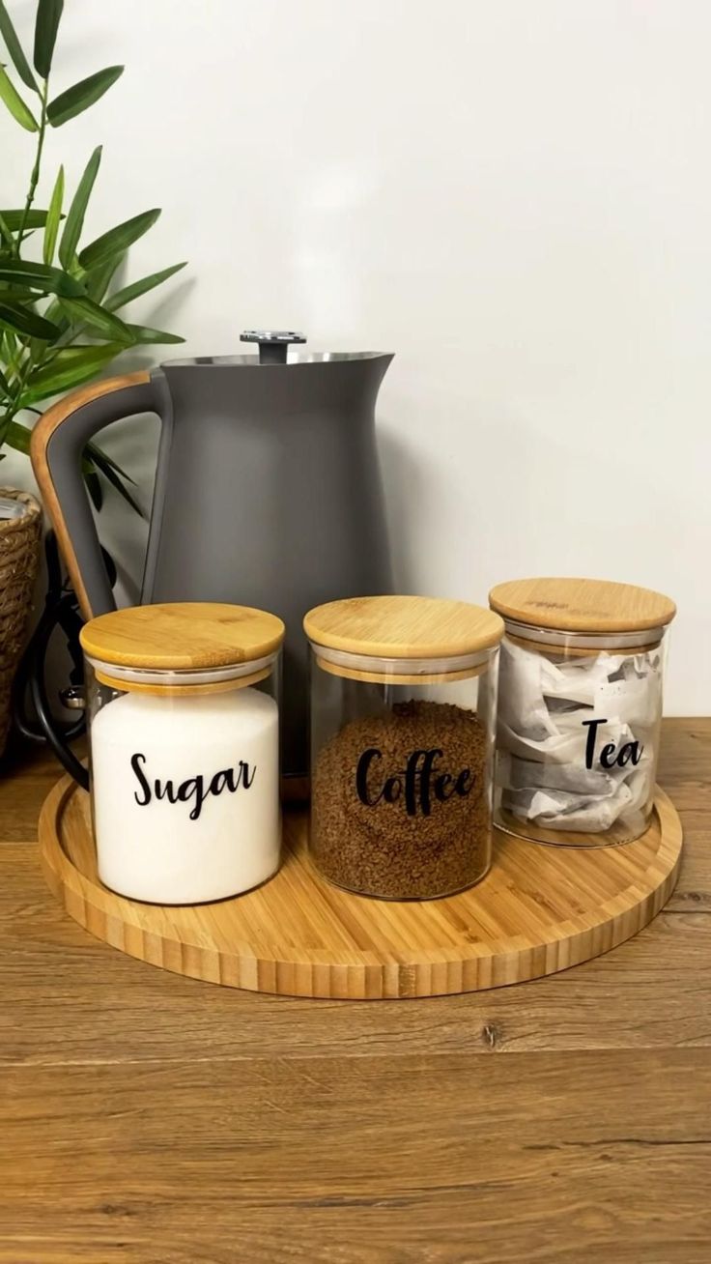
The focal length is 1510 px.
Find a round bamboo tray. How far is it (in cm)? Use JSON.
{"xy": [378, 934], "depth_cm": 76.4}
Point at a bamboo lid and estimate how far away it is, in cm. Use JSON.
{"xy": [181, 635], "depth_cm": 78.5}
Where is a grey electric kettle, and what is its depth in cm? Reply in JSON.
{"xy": [241, 488], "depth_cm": 84.9}
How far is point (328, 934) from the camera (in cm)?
76.4
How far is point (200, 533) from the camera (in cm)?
86.0
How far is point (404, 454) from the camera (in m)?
1.037
